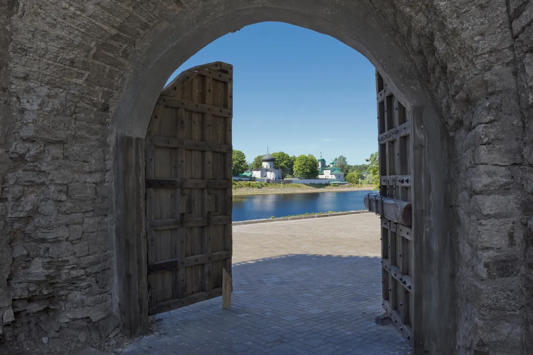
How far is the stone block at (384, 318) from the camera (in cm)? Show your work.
Endpoints: (375, 320), (392, 320)
Physical size ≈ 19.7 cm
Apparent size = 392 − 375 = 17 px
Focal length ≈ 390 px
Depth = focal length × physical size ÷ apparent size = 390 × 19.7 ÷ 17 = 451.9 cm
